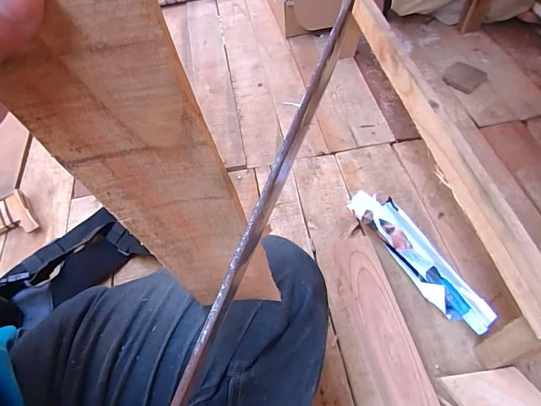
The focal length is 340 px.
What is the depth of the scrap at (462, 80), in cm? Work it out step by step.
Opposite edges: (446, 69), (480, 84)
Actual size: about 8.9 cm
Size in the image = sqrt((480 - 446)^2 + (84 - 69)^2) = 37 px
Distance from the camera = focal length * actual size / size in the image = 340 * 8.9 / 37 = 81.8 cm
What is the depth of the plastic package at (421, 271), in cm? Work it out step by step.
Opposite edges: (358, 192), (485, 333)
Actual size: about 30.1 cm
Size in the image = sqrt((485 - 358)^2 + (333 - 192)^2) = 190 px
Distance from the camera = focal length * actual size / size in the image = 340 * 30.1 / 190 = 53.9 cm
